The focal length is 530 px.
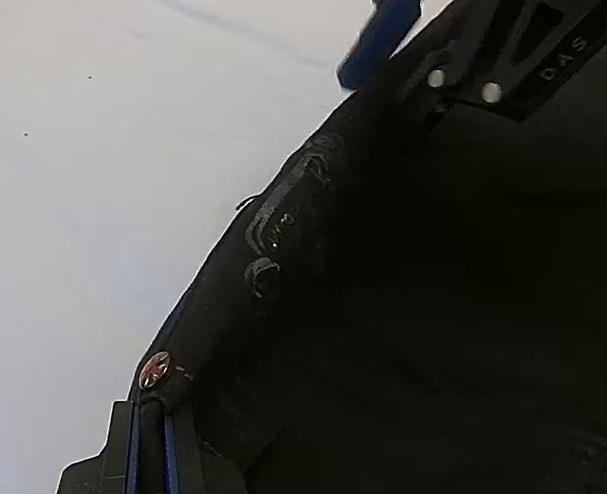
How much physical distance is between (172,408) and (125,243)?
0.612ft

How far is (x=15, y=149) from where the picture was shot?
33.3 cm

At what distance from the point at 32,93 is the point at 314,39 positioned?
0.766 ft

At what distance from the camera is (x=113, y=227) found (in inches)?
10.96

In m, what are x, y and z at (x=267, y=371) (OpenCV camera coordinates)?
(-0.009, 0.034, 0.144)

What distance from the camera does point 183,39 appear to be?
41.0 cm

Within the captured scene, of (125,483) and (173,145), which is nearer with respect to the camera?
(125,483)

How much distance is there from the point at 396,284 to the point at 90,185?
0.22m

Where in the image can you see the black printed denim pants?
(465, 330)

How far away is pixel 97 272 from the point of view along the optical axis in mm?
259

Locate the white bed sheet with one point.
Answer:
(81, 73)

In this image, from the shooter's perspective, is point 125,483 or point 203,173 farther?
point 203,173

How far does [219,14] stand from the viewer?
435 millimetres

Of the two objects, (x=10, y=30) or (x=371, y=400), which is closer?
(x=371, y=400)

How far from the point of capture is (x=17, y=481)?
0.19 meters

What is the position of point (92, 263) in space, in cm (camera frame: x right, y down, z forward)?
(-11.1, 0.8, 26.3)

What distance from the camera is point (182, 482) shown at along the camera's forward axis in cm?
8.0

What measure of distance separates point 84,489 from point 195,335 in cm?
4.7

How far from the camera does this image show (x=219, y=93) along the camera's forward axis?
1.159 feet
